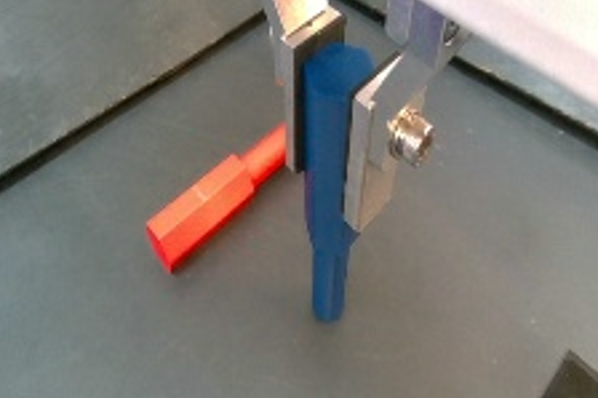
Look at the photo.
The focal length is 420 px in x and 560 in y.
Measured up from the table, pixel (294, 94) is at 3 inches.
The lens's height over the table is 7 inches.
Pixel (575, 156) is 0 inches above the table.
